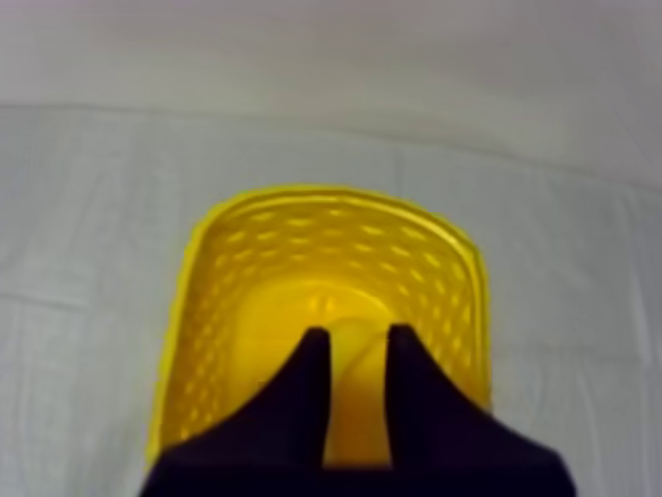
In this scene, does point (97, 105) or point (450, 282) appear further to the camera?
point (97, 105)

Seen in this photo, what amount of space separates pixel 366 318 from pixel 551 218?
20.3cm

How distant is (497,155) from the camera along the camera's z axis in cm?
46.9

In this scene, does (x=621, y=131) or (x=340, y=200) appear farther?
(x=621, y=131)

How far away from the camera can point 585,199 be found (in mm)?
457

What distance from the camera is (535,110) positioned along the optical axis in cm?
43.0

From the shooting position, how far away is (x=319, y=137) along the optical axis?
45.7cm

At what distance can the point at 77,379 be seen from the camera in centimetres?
34.3

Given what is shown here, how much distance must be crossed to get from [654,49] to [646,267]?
20.8cm

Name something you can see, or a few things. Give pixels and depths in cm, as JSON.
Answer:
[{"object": "banana", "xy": [358, 385], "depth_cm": 35.8}, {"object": "corner basket", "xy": [201, 318], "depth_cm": 29.8}]

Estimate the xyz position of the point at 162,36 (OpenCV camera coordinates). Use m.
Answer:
(-0.146, -0.179, 0.395)

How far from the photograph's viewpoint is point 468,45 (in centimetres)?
38.5

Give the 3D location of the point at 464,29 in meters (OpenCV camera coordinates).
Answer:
(0.103, -0.174, 0.373)

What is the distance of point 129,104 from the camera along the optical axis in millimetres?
451

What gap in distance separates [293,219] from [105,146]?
220 millimetres

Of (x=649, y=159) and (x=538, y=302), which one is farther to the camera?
(x=649, y=159)

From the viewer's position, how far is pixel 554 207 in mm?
448

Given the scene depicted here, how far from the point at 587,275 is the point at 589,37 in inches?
8.24
